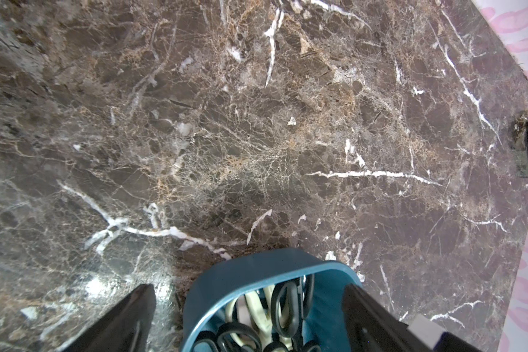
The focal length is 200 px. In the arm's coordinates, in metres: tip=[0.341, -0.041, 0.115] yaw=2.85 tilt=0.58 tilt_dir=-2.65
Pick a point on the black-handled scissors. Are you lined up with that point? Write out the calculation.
Black-handled scissors: at (223, 340)
Spot straight below the gripper: (201, 231)
Offset right in the picture ≈ 0.010 m
Offset up in the picture ≈ -0.083 m
Picture right, in the arm's axes = (cos(yaw), sin(yaw)) = (cos(2.85), sin(2.85)) = (-0.958, 0.287)
Picture up, in the arm's axes = (-sin(yaw), cos(yaw)) = (-0.287, -0.958)
Move = offset right × picture right + offset up × picture up = 0.010 × (-0.958, 0.287) + (-0.083) × (-0.287, -0.958) = (0.014, 0.082) m
Goal = tip + move = (0.341, -0.041) + (0.014, 0.082) = (0.355, 0.041) m
Distance to move = √(0.014² + 0.082²) = 0.083 m
Lined up (within 0.02 m)? 0.083 ≥ 0.02, so no
